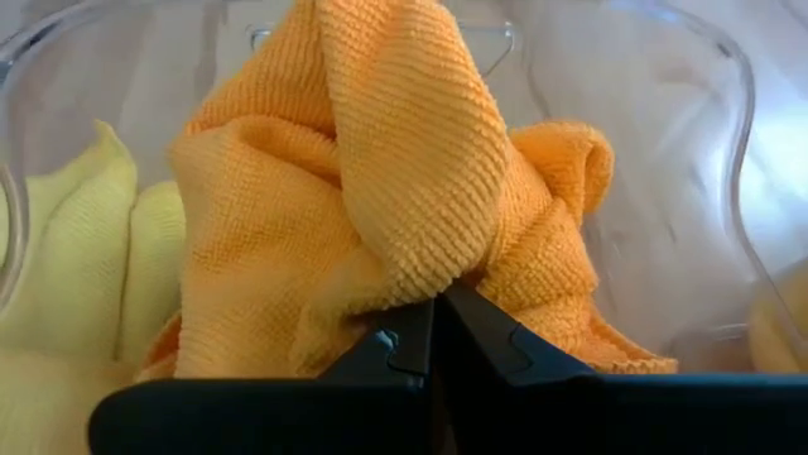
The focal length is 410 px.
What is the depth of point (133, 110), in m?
0.221
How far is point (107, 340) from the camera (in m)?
0.140
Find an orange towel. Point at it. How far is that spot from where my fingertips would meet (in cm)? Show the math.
Where the fingertips would meet: at (441, 295), depth ≈ 10.9 cm
Orange towel: at (366, 191), depth ≈ 8.8 cm
Forward = object depth - fingertip depth = 8.8 - 10.9 = -2.1 cm
Right of the fingertips ≈ -1.8 cm
Down from the fingertips ≈ -2.6 cm
Straight-line distance = sqrt(forward^2 + right^2 + down^2) = sqrt((-2.1)^2 + (-1.8)^2 + (-2.6)^2) = 3.8 cm
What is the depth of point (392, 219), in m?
0.082
